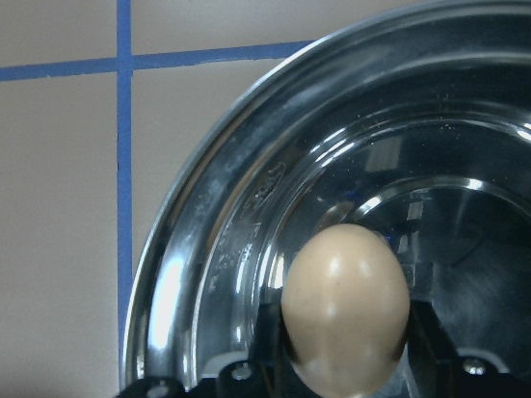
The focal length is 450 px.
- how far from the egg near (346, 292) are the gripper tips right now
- 2.5 cm
